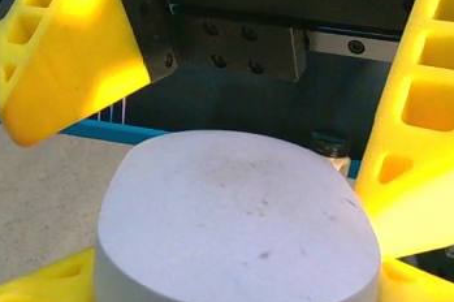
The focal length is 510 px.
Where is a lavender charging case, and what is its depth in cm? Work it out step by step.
Location: (236, 255)
Edges: (94, 270), (379, 270)
Span in pixels = 379 - 94 = 285 px
Real span: about 3.5 cm
Depth = focal length * real span / span in pixels = 510 * 3.5 / 285 = 6.3 cm
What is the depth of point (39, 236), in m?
0.484
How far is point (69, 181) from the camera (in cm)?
58.1
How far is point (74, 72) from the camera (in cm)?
15.3
